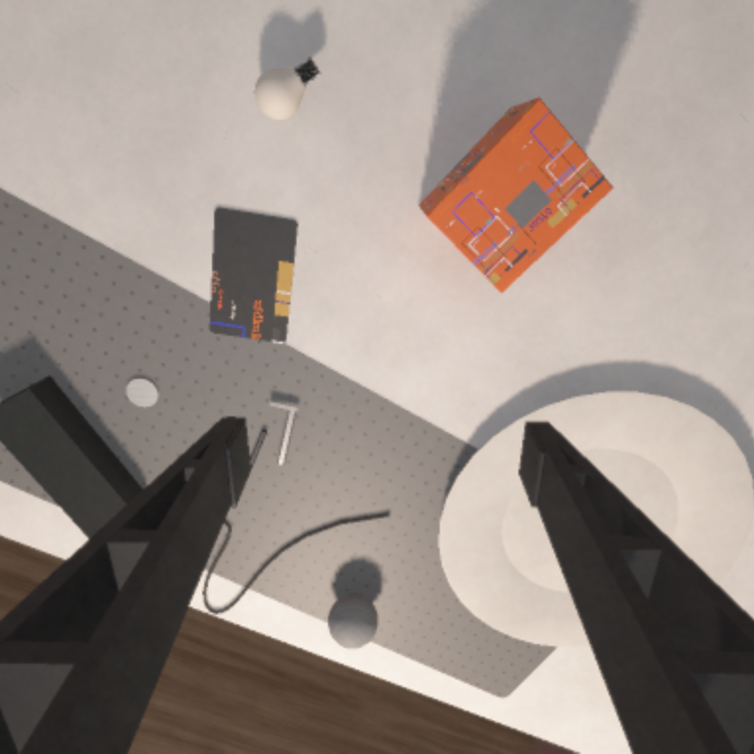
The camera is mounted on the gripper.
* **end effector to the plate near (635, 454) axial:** 24.0 cm
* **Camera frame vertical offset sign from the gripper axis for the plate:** down
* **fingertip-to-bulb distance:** 24.8 cm
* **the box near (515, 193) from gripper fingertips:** 19.9 cm
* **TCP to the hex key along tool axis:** 23.4 cm
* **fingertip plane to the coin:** 23.7 cm
